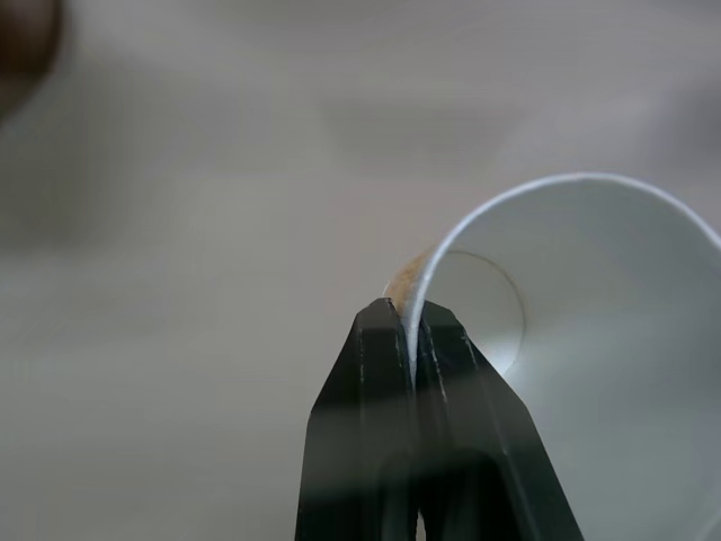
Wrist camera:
Estimate how far from the lens pixel x=537, y=379 is.
approx. 14.6 cm
Estimate how far from the lens pixel x=382, y=336 is.
approx. 7.2 cm
Estimate how far from the lens pixel x=426, y=388 is.
approx. 6.7 cm
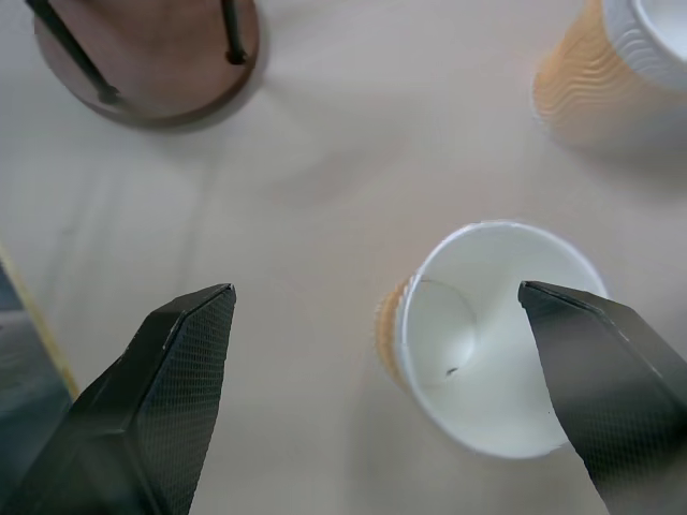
Estimate how far from the lens pixel x=443, y=496 is.
approx. 20.3 cm
Estimate how far from the lens pixel x=399, y=238 is.
approx. 22.2 cm
Estimate how far from the lens pixel x=565, y=200 is.
approx. 24.0 cm
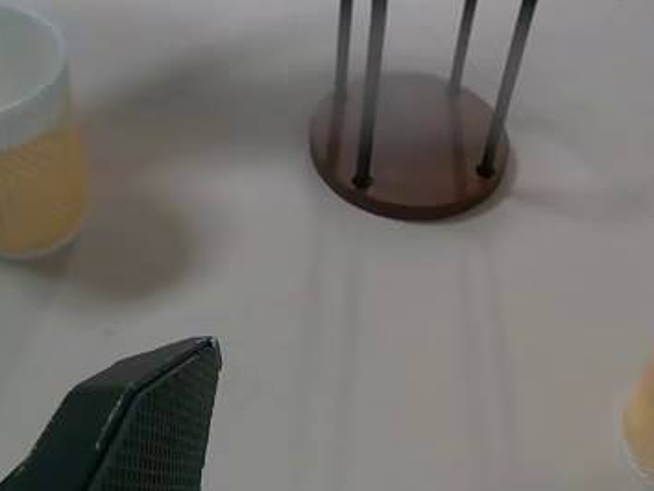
Estimate how far from the lens pixel x=353, y=410 is.
approx. 28.3 cm
Estimate how far from the lens pixel x=484, y=178 is.
approx. 36.1 cm
Estimate how far from the lens pixel x=121, y=340 is.
approx. 30.2 cm
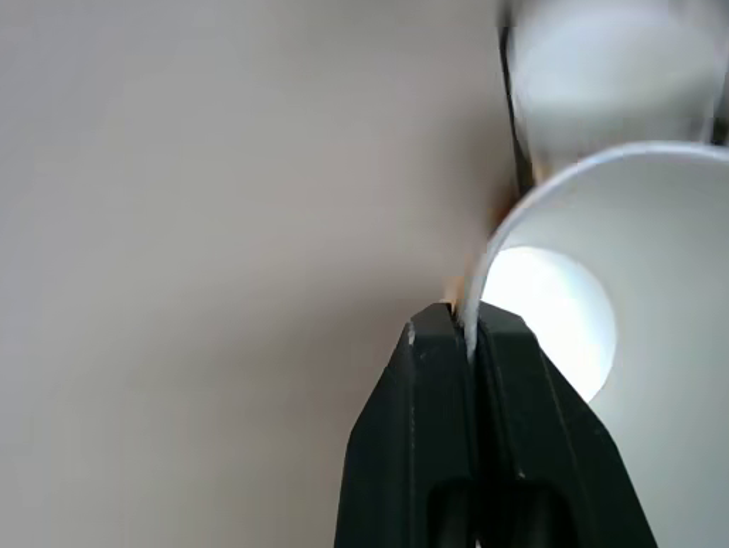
Estimate how far from the lens pixel x=450, y=346 is.
approx. 7.3 cm
Estimate how far from the lens pixel x=639, y=313 is.
approx. 13.6 cm
Estimate how far from the lens pixel x=583, y=373 is.
approx. 14.4 cm
